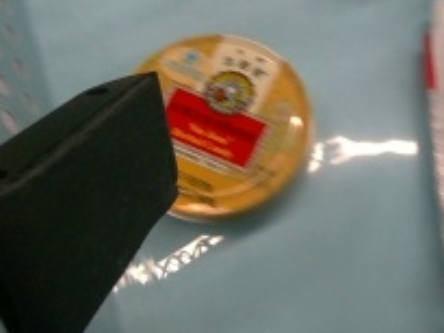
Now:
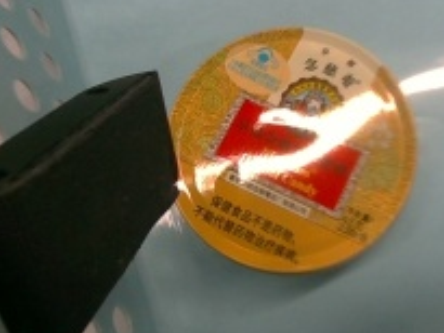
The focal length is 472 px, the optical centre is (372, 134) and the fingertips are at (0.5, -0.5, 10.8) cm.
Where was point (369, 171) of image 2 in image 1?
[273, 138]
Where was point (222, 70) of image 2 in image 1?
[158, 67]
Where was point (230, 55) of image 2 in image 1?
[165, 55]
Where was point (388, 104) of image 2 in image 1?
[289, 89]
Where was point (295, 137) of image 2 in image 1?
[215, 114]
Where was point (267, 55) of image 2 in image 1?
[194, 55]
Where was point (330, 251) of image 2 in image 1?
[242, 199]
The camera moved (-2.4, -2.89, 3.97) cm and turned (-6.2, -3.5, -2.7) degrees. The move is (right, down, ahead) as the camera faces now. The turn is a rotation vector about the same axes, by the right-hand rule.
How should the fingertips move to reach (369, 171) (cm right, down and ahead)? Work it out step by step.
Match in image 1: (273, 138)
Lens distortion: small
Corrected for the turn = (273, 138) rotated by (6.2, 3.5, 2.7) degrees = (303, 83)
Parallax in y = 83 - 171 = -88 px
Pixels from centre = 83 - 134 = -51 px
Depth = (focal length * move down - pixels from centre * move ahead) / parallax = (472 * (-2.89) - (-51) * 3.97) / (-88) = (-1364.08 - (-202.47)) / (-88) = -1161.61 / (-88) = 13.2 cm
Right of the camera = (x - centre x) * depth / focal length = (369 - 372) * 13.2 / 472 = -0.1 cm
Down from the camera = (y - centre y) * depth / focal length = (171 - 134) * 13.2 / 472 = 1.0 cm
From the fingertips = (right, down, depth) - fingertips = (-0.1, 1.0, 13.2) - (0.5, -0.5, 10.8) = (-0.6, 1.5, 2.4) cm
Between the fingers? no
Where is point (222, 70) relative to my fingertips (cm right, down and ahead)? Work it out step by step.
Match in image 1: (158, 67)
Lens distortion: small
Corrected for the turn = (158, 67) rotated by (6.2, 3.5, 2.7) degrees = (192, 7)
Parallax in y = 7 - 70 = -63 px
Pixels from centre = 7 - 134 = -127 px
Depth = (focal length * move down - pixels from centre * move ahead) / parallax = (472 * (-2.89) - (-127) * 3.97) / (-63) = (-1364.08 - (-504.19)) / (-63) = -859.89 / (-63) = 13.6 cm
Right of the camera = (x - centre x) * depth / focal length = (222 - 372) * 13.6 / 472 = -4.3 cm
Down from the camera = (y - centre y) * depth / focal length = (70 - 134) * 13.6 / 472 = -1.8 cm
From the fingertips = (right, down, depth) - fingertips = (-4.3, -1.8, 13.6) - (0.5, -0.5, 10.8) = (-4.8, -1.3, 2.8) cm
Between the fingers? no
